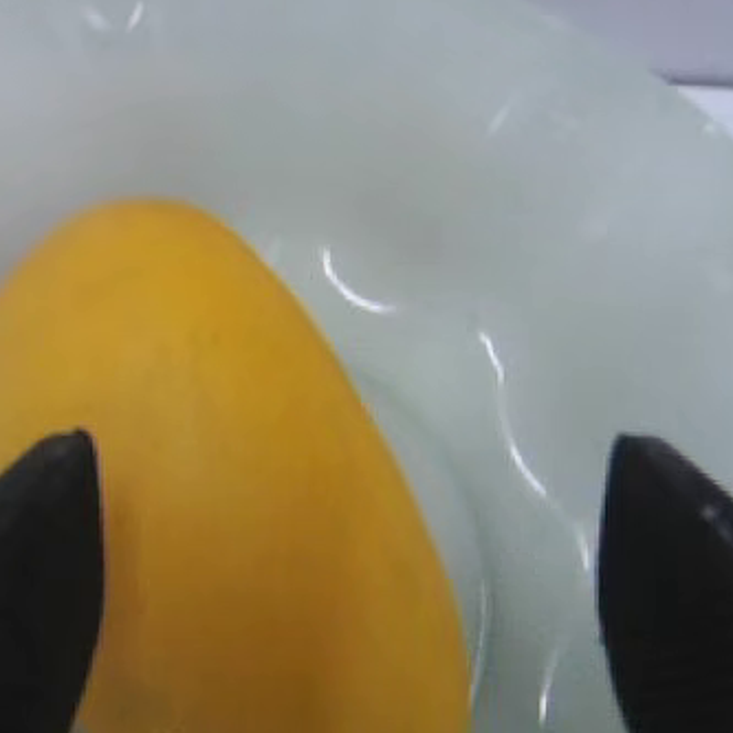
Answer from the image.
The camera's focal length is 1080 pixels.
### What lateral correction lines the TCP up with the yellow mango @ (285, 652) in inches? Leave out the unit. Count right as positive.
-0.3

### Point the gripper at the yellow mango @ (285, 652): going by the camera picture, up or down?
down

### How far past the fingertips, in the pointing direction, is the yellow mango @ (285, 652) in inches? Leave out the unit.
0.7

